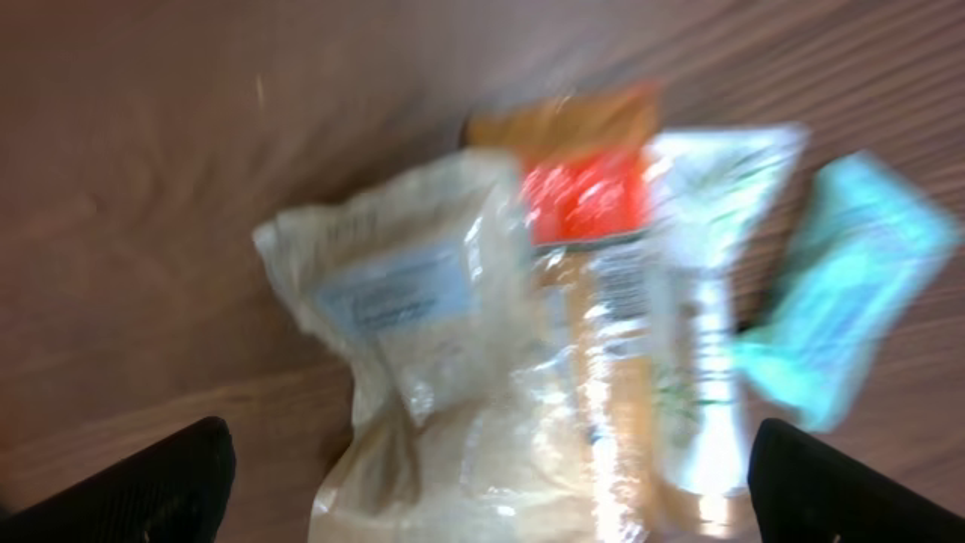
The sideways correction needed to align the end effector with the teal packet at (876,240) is 198 mm to the right.
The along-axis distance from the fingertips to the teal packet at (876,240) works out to 156 mm.
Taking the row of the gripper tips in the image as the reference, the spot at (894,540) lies below it.
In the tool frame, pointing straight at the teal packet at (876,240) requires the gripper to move down.
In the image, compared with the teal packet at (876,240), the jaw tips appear lower.
